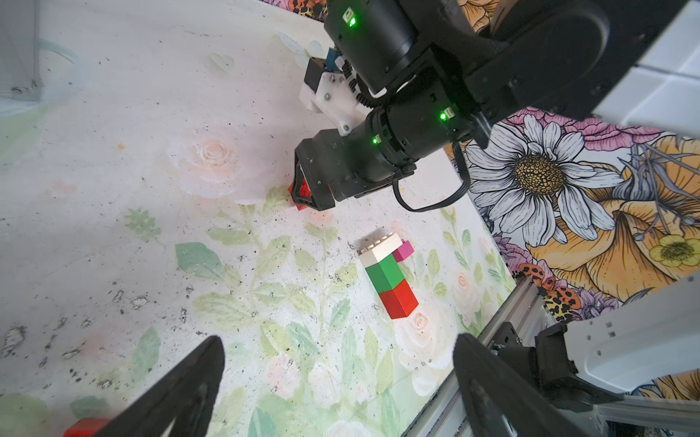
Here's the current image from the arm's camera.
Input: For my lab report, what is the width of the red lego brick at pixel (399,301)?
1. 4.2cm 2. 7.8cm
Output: 1.
